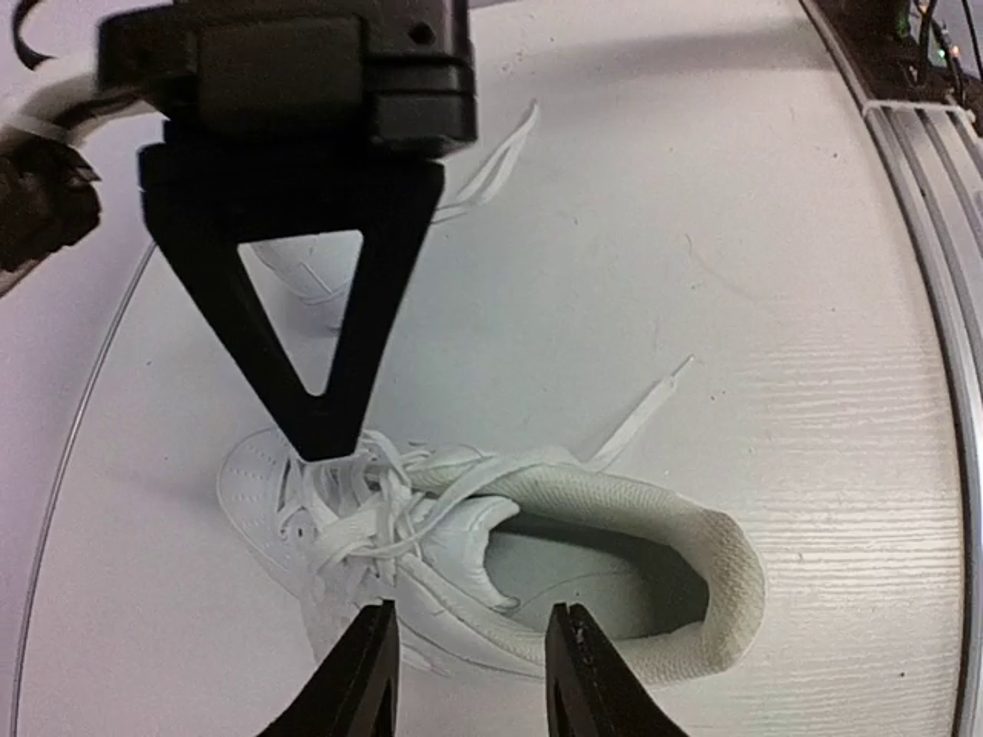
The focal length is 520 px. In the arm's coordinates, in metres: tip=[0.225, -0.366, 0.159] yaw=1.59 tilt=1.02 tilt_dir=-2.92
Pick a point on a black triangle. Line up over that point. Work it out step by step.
Black triangle: pixel (315, 338)
Where the gripper would land: (548, 629)
Gap right in the image ≈ -0.170 m
Gap up in the image ≈ 0.193 m
Image right, in the arm's axes = (cos(yaw), sin(yaw)) = (cos(1.59), sin(1.59)) = (-0.019, 1.000)
Image up, in the arm's axes = (-sin(yaw), cos(yaw)) = (-1.000, -0.019)
Move = gap right × image right + gap up × image up = -0.170 × (-0.019, 1.000) + 0.193 × (-1.000, -0.019) = (-0.190, -0.174) m
New position = tip + move = (0.225, -0.366) + (-0.190, -0.174) = (0.035, -0.540) m
Length of the move = √((-0.190)² + (-0.174)²) = 0.258 m
Lined up already (within 0.02 m)? 0.258 ≥ 0.02, so no
